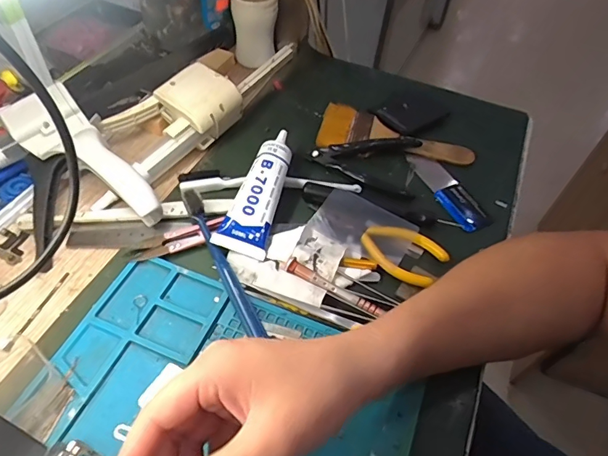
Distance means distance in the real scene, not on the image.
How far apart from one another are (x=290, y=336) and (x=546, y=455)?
405mm

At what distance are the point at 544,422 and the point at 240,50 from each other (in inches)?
46.09

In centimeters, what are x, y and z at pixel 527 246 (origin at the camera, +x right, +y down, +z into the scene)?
(16.2, 1.3, 32.4)

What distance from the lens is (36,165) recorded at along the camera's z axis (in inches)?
14.84

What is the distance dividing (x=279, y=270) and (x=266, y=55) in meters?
0.321

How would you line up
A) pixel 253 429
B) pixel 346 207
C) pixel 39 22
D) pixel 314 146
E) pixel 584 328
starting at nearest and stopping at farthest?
pixel 253 429 < pixel 584 328 < pixel 346 207 < pixel 314 146 < pixel 39 22

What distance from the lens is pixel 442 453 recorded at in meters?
0.296

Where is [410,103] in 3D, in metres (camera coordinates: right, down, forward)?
(0.125, -0.146, 0.524)

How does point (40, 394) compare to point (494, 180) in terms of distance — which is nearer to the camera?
point (40, 394)

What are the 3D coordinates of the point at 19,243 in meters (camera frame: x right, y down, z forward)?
(-0.241, 0.013, 0.380)

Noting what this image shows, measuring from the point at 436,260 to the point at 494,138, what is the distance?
0.188m

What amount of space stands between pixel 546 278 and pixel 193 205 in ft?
0.912

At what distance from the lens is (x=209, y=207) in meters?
0.408

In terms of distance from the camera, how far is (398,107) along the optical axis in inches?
20.26

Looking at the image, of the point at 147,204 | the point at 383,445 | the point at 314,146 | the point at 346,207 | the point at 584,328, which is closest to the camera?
the point at 383,445

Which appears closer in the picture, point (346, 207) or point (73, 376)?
point (73, 376)

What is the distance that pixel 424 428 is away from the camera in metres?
0.304

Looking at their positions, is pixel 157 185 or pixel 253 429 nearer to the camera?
pixel 253 429

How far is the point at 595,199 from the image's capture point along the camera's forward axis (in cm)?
99.6

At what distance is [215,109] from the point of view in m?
0.434

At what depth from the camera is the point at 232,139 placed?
0.479 metres

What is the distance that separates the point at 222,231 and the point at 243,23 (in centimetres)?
29.0

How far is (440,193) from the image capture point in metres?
0.441
